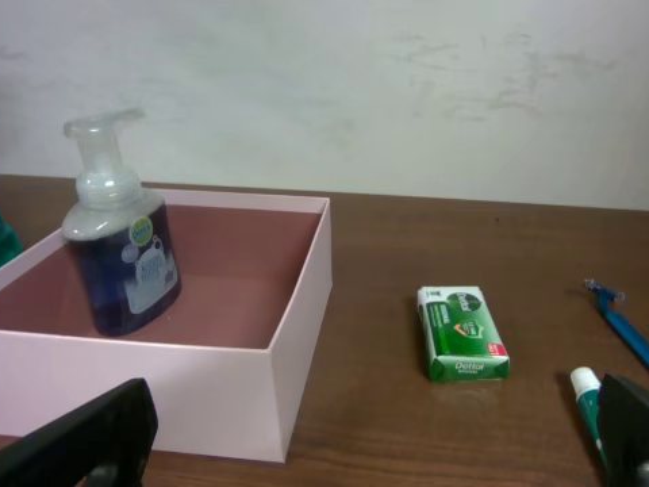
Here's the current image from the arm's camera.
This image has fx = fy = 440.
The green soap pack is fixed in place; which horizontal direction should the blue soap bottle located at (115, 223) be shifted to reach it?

right

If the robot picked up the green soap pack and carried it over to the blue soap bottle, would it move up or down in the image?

up

